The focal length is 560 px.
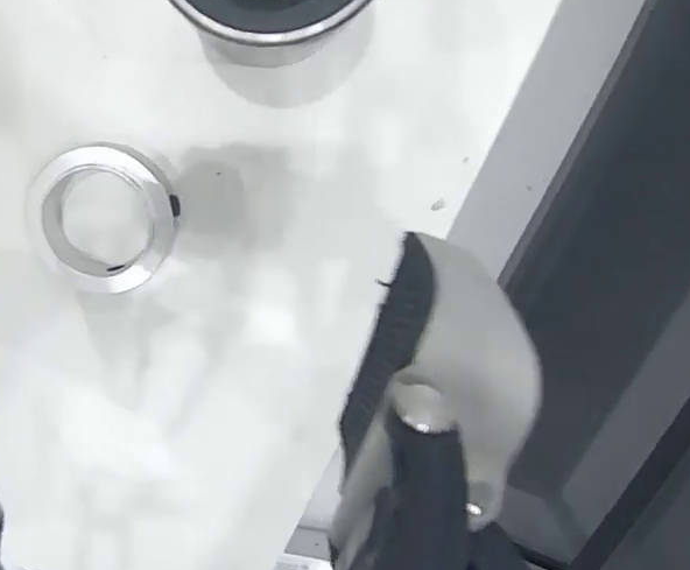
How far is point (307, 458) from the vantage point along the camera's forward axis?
209 mm

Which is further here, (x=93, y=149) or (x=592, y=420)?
(x=592, y=420)

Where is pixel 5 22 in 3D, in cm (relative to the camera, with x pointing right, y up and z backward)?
(-10.5, 8.3, -15.2)

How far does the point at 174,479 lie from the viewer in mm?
206

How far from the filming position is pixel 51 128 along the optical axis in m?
0.16

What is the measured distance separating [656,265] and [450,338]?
0.81m

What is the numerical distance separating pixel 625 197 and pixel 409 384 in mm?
787

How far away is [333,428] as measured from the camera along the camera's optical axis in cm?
20.7

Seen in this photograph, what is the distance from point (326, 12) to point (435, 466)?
7.9cm

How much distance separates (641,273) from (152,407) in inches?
30.24

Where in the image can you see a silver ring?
(44,229)

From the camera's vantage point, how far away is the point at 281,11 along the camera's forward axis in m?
0.10

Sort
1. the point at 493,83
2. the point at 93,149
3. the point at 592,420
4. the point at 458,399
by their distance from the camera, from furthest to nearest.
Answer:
the point at 592,420
the point at 493,83
the point at 93,149
the point at 458,399

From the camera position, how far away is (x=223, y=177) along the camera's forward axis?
0.17 metres

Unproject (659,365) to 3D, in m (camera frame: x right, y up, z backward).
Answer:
(0.405, -0.109, -0.857)

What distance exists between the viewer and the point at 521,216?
834 millimetres

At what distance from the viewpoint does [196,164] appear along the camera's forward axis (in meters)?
0.17

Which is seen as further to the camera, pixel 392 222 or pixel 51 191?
pixel 392 222
